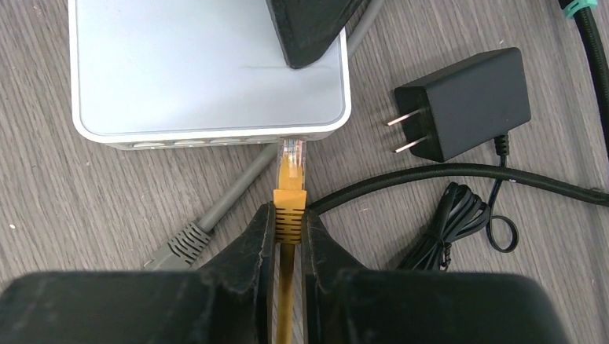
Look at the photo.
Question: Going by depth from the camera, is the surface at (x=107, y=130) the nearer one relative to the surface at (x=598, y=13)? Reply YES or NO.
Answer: YES

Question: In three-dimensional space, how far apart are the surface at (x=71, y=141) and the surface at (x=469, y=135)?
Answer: about 171 mm

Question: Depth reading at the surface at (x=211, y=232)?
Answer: about 153 mm

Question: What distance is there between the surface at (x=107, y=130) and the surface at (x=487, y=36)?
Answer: about 186 mm

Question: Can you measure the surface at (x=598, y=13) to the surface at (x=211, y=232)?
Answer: about 238 mm

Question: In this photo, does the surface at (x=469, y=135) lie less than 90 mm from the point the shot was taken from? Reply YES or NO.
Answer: NO

